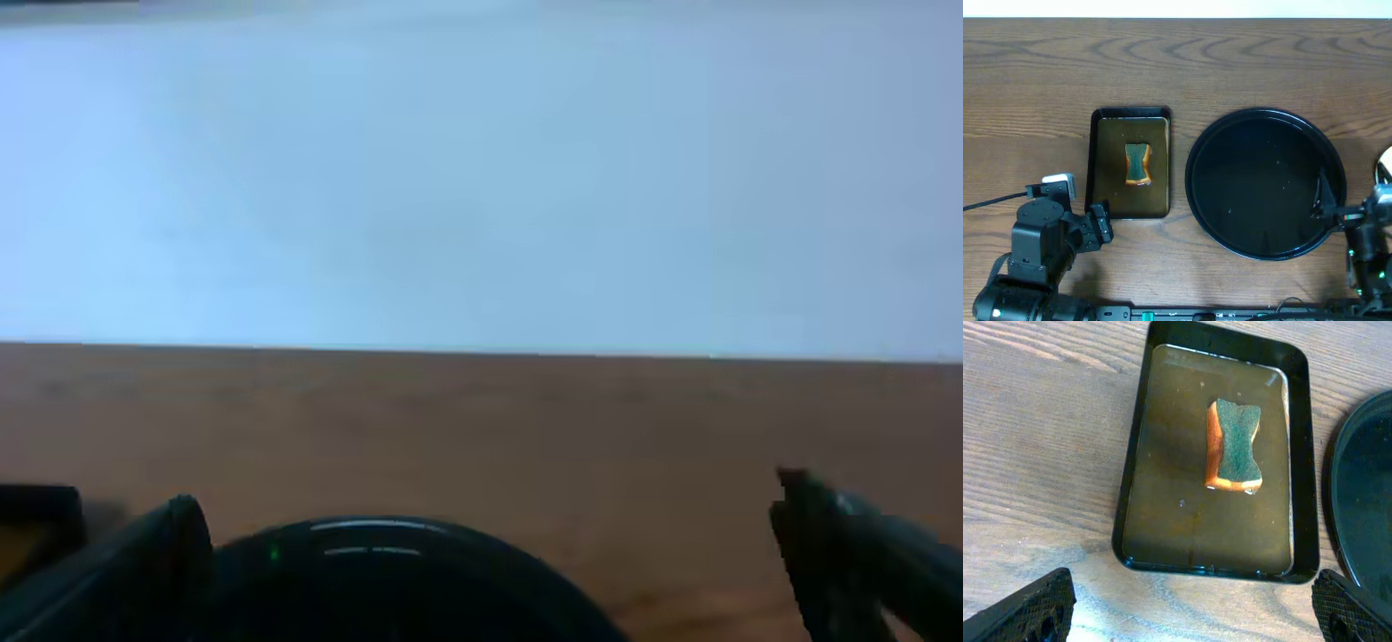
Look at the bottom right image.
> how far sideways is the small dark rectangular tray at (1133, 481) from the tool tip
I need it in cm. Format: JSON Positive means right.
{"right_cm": -5.9}
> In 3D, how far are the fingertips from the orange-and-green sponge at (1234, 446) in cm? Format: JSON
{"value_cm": 20.9}
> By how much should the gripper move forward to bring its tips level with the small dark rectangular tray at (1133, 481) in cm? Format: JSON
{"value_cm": 18.5}
